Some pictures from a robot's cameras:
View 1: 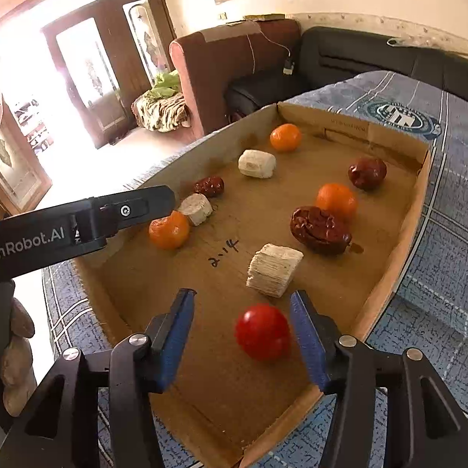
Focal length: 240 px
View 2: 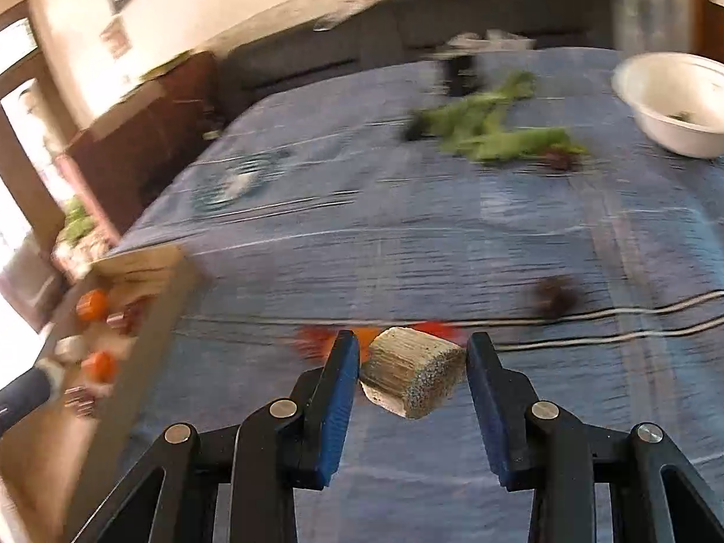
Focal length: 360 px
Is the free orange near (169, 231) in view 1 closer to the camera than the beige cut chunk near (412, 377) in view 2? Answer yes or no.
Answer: no
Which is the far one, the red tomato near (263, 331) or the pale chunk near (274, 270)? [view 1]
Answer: the pale chunk
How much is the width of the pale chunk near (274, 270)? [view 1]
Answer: 2.6 centimetres
